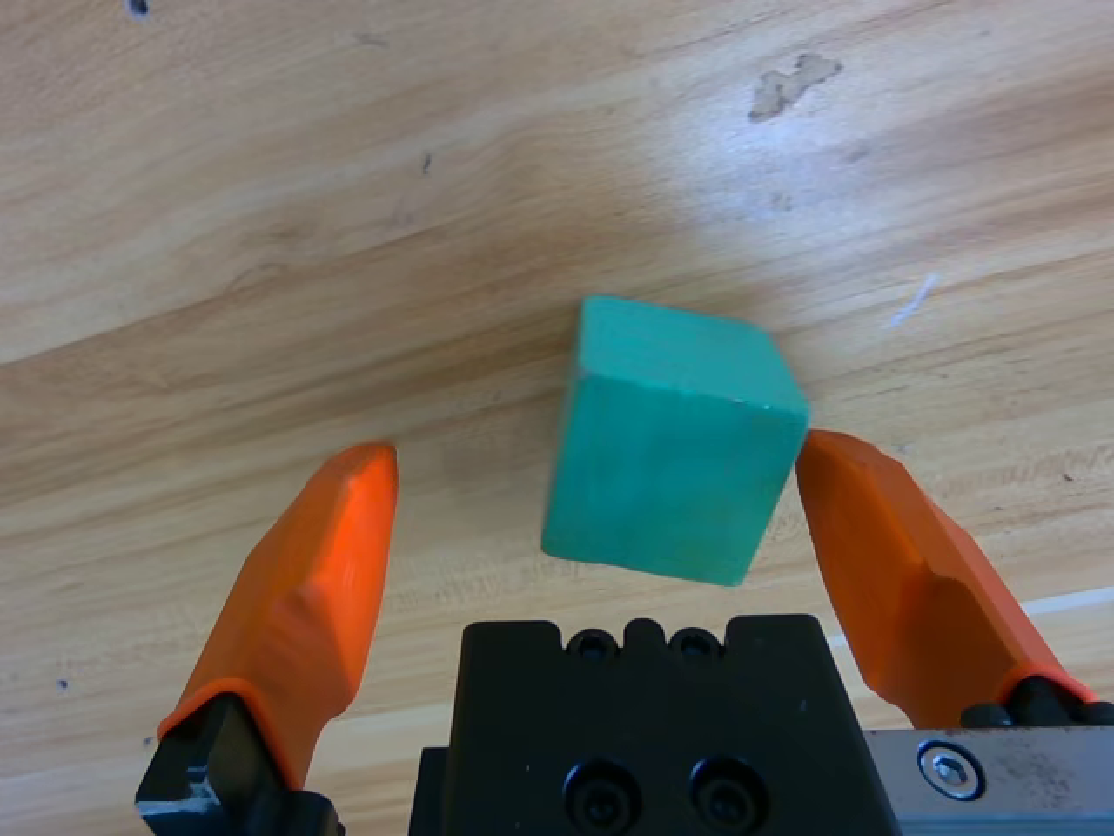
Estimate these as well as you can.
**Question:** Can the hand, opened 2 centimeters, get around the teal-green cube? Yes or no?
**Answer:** No.

